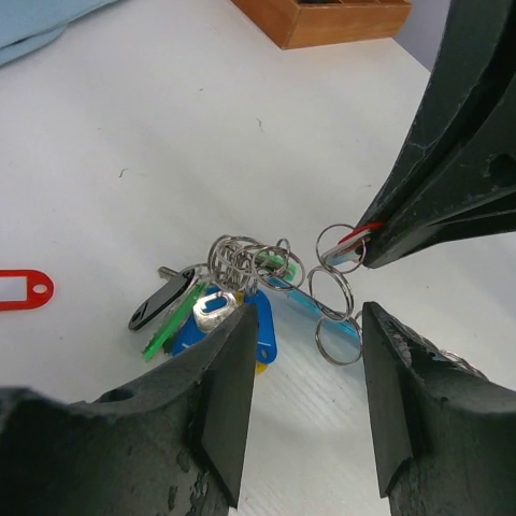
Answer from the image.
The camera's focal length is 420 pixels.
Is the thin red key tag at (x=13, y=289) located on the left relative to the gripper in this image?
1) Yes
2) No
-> 1)
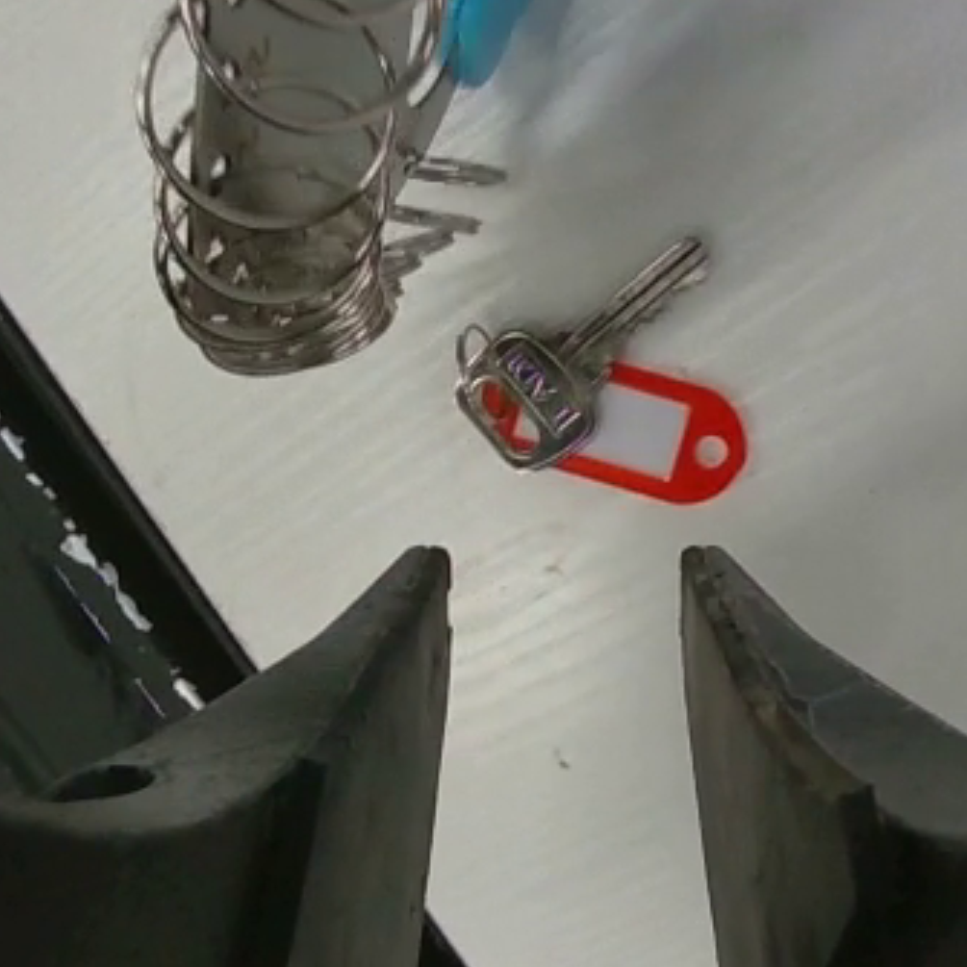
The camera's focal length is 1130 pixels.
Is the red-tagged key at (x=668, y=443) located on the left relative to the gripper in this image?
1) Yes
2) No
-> 2)
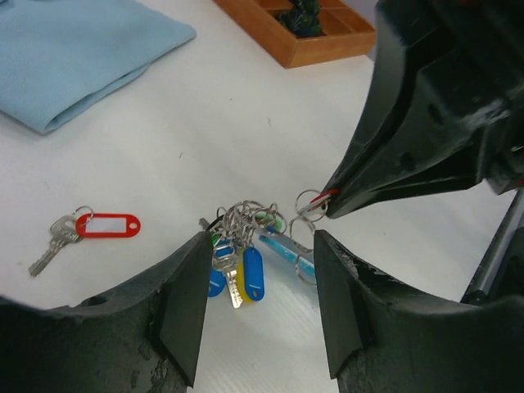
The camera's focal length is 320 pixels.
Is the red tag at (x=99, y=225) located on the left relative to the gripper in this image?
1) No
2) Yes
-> 2)
